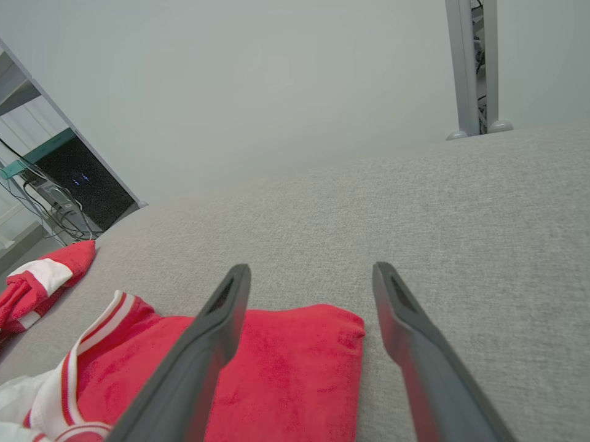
Q1. In this picture, how far from the camera is the surface at column 575, row 279? Give it in centimetres. Tell me briefly.
A1. The surface at column 575, row 279 sits about 14.4 cm away.

Q2. depth of the surface at column 43, row 212
Give it in centimetres. Tell me briefly.
A2. Its depth is about 124.6 cm.

Q3. Which is further into the scene, the surface at column 567, row 160 or the surface at column 364, row 382? Tell me briefly.
A3. The surface at column 567, row 160 is deeper.

Q4. Less than 40 cm between the lens and the surface at column 147, row 101? (Y/N)
A4. N

Q5. For this image, determine the depth of the surface at column 68, row 294. Give it in centimetres. Tell me briefly.
A5. The surface at column 68, row 294 sits about 39.1 cm away.

Q6. Where along the depth axis is the surface at column 357, row 126, counting from the camera? Give it in centimetres. Tell me briefly.
A6. Around 57.9 cm.

